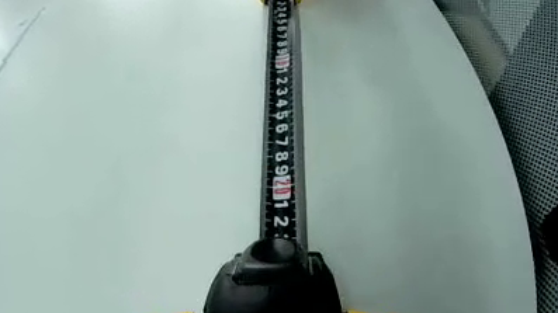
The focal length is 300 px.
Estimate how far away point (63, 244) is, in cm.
16.2
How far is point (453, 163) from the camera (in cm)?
18.3
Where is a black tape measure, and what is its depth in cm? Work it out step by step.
Position in the image: (281, 156)
Endpoints: (266, 119), (301, 119)
Span in pixels = 301 - 266 = 35 px
Real span: about 2.3 cm
Depth = focal length * real span / span in pixels = 300 * 2.3 / 35 = 19.7 cm
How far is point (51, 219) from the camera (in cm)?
17.0
